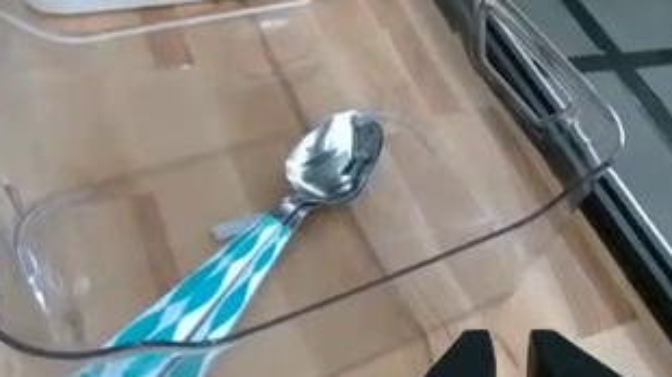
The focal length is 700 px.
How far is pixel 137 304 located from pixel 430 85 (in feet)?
0.769

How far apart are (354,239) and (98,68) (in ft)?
0.616

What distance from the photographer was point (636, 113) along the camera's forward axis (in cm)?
182.8

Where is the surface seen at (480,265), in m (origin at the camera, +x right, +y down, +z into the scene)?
(0.078, 0.041, 0.375)

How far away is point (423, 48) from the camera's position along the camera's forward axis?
0.497 m

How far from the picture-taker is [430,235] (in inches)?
15.20

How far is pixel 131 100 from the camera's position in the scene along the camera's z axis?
1.417 feet

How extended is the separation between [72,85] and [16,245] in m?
0.114

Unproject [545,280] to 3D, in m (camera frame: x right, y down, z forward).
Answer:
(0.114, 0.050, 0.373)

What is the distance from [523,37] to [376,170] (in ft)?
0.541

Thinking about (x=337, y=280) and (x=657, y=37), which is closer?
(x=337, y=280)

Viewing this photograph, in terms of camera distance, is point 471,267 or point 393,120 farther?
point 393,120

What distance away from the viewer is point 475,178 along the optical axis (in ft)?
1.374

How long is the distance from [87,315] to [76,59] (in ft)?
0.587

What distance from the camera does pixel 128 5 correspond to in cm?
48.3

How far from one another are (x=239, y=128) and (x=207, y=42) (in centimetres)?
7.9

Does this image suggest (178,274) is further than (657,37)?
No

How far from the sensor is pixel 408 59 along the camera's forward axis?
486 millimetres

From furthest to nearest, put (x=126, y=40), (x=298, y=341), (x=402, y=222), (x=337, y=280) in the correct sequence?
(x=126, y=40) → (x=402, y=222) → (x=337, y=280) → (x=298, y=341)

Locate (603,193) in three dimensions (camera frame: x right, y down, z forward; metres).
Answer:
(0.160, 0.002, 0.404)

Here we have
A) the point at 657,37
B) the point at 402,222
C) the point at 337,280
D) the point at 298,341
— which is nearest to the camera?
the point at 298,341

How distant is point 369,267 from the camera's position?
36.8cm

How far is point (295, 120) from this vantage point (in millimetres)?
436
